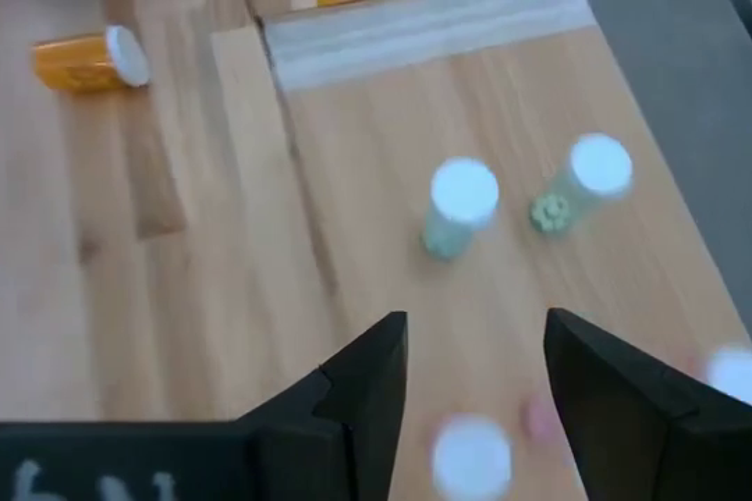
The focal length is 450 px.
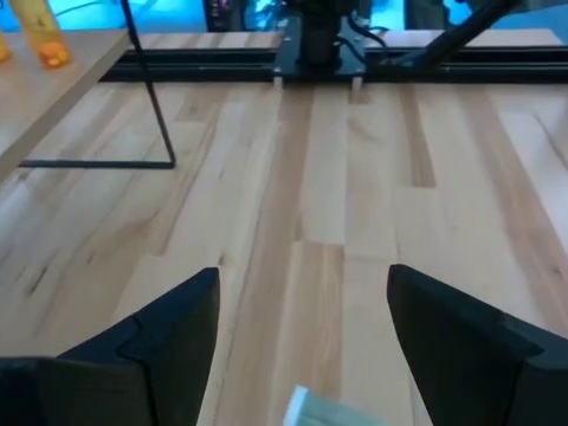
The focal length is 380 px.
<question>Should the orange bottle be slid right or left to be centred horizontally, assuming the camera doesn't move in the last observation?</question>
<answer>right</answer>
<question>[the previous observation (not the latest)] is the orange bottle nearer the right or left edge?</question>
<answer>left</answer>
